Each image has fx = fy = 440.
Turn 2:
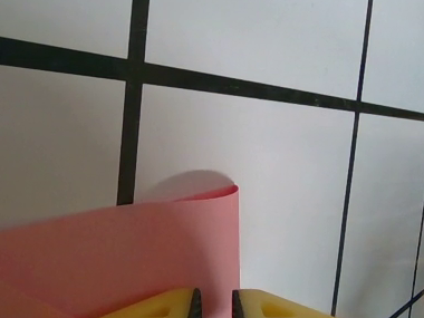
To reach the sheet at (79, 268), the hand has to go left.
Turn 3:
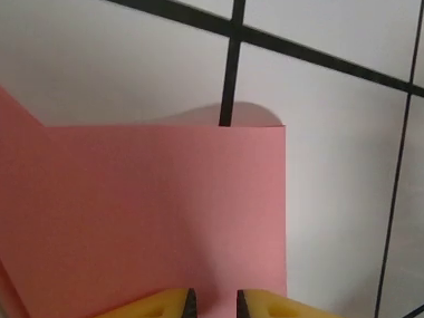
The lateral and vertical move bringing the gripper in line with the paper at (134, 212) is 0.6 inches left and 1.0 inches up.
